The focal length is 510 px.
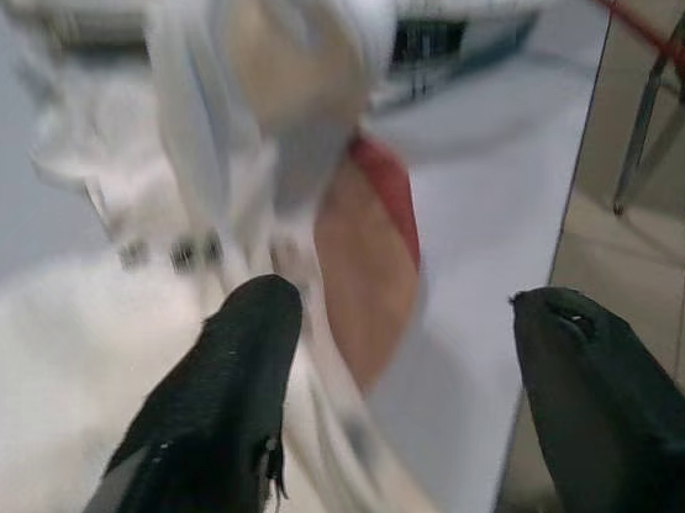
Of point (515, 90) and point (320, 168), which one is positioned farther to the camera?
point (515, 90)

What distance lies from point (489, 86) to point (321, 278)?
158 millimetres

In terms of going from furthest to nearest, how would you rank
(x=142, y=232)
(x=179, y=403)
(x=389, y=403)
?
(x=142, y=232), (x=389, y=403), (x=179, y=403)

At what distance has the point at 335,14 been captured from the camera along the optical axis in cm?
14.0

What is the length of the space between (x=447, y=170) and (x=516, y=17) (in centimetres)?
9.3

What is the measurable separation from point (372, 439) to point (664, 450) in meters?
0.139

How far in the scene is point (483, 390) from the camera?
19.5cm

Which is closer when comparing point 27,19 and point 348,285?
point 348,285

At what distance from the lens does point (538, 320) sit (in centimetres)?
8.9

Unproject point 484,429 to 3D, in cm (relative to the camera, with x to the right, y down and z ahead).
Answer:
(5.4, 6.6, 18.7)

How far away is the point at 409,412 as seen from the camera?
0.633 feet

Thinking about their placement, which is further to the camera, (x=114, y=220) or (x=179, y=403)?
(x=114, y=220)

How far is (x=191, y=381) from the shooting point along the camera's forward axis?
0.066 meters

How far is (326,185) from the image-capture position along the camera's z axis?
0.713 ft

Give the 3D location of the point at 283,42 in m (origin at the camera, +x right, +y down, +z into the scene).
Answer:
(-0.017, -0.062, 0.146)

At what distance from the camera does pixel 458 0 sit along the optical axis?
26.0 cm

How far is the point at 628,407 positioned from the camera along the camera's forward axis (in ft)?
0.203

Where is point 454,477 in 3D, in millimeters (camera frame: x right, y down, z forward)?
(41, 81, 179)

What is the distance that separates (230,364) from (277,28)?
0.109 meters

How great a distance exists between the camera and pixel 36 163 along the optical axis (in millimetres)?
293

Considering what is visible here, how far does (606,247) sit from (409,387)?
0.909 metres

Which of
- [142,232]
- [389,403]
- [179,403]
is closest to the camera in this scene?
[179,403]

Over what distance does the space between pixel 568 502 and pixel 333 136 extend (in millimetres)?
149
